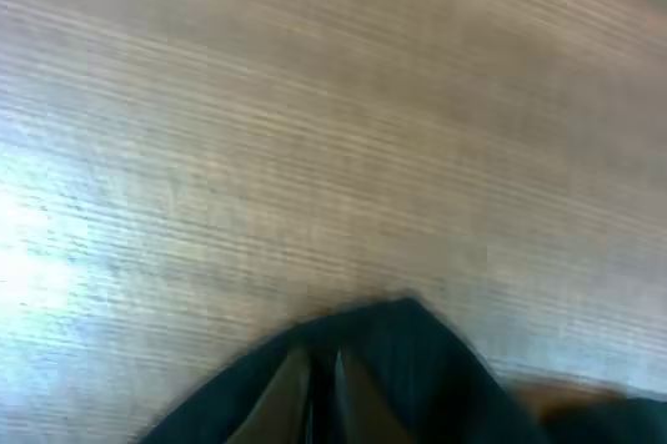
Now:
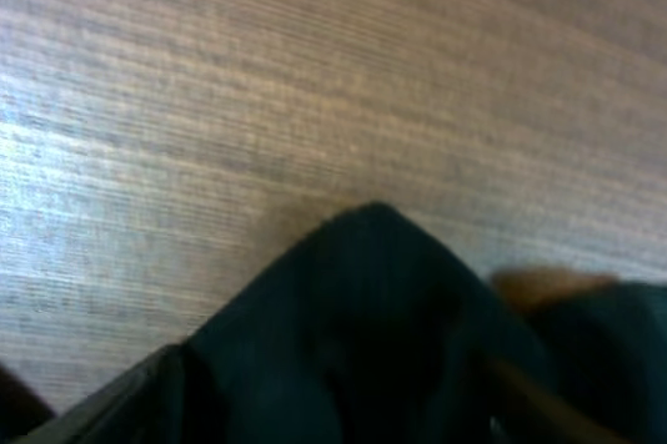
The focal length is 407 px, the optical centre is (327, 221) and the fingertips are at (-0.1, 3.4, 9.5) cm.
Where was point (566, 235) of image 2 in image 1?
[559, 344]
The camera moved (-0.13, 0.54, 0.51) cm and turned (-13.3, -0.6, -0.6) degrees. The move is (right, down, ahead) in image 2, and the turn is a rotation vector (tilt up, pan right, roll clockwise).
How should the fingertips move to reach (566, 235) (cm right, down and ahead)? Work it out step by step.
Match in image 1: (559, 344)
Lens distortion: small, but there's too little parallax to triangulate reliably
Depth ≈ 13.2 cm
Right of the camera = (x − centre x) × depth / focal length = (566 − 327) × 13.2 / 407 = 7.8 cm
Down from the camera = (y − centre y) × depth / focal length = (235 − 221) × 13.2 / 407 = 0.5 cm
Offset = (right, down, depth) − fingertips = (7.8, 0.5, 13.2) − (-0.1, 3.4, 9.5) = (7.9, -2.9, 3.7) cm
Between the fingers? no
